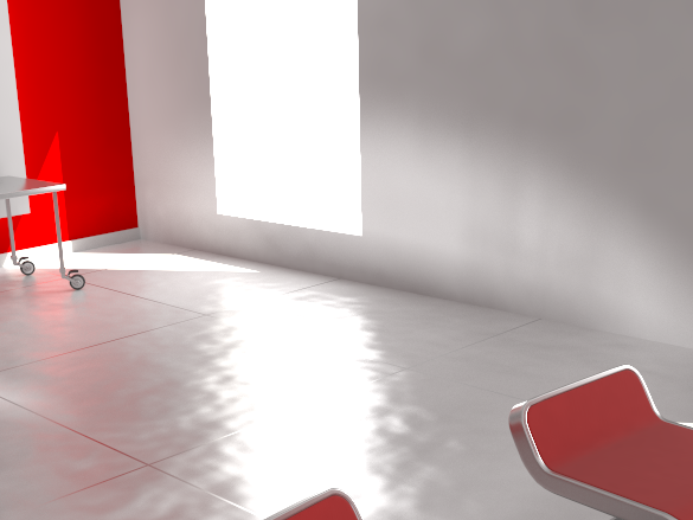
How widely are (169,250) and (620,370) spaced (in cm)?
581

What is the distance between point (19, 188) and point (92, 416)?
7.91 feet

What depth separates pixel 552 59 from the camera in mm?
5428

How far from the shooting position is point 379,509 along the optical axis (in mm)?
3510

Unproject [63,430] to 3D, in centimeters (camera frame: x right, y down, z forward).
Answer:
(-118, 71, 426)

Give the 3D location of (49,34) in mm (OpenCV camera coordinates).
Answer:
(-2113, -1598, 7457)

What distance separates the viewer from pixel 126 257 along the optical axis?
7.56 metres

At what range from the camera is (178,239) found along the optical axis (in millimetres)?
7889

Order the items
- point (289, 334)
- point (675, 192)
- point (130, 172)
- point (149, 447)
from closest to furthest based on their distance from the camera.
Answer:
point (149, 447)
point (675, 192)
point (289, 334)
point (130, 172)

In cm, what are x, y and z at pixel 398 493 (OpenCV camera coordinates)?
(18, 81, 363)

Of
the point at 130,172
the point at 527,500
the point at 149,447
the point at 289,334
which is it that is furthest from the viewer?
the point at 130,172

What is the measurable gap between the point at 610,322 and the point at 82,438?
2.76 metres

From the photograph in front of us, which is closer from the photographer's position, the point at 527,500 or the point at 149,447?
the point at 527,500

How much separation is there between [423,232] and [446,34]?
3.68 ft

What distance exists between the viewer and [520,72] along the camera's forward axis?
18.3ft

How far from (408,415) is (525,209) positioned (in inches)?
68.8

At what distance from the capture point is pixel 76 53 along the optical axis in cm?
763

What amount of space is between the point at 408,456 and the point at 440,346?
1397 millimetres

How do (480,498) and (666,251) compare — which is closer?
(480,498)

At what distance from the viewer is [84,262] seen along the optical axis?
7447 mm

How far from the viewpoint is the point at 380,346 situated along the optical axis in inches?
209

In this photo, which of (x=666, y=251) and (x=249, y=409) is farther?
(x=666, y=251)

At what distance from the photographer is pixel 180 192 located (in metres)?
7.76
